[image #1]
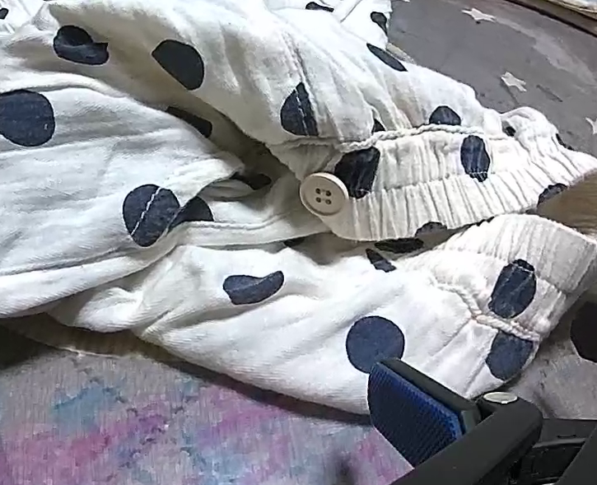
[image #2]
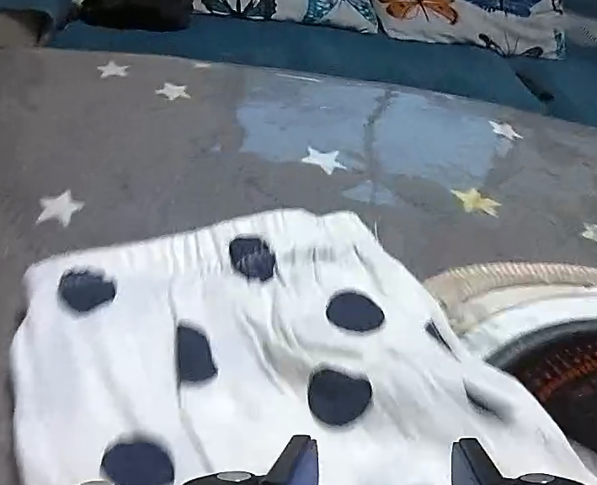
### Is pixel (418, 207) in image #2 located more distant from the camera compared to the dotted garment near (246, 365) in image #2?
yes

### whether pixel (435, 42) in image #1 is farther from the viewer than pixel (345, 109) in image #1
yes

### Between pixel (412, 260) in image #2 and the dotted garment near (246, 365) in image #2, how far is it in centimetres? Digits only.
11.5

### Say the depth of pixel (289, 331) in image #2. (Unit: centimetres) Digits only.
20.7

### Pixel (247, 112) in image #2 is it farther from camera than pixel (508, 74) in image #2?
no

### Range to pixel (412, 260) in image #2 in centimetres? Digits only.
28.4

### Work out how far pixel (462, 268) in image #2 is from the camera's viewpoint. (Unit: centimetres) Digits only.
28.4

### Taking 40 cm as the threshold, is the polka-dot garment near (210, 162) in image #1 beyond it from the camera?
no

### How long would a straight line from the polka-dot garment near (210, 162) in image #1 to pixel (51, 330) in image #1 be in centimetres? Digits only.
7.9

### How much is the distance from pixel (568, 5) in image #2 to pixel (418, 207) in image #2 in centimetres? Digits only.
180.3

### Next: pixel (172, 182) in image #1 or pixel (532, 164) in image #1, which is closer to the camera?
pixel (172, 182) in image #1

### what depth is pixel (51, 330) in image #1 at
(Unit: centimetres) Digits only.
19.2

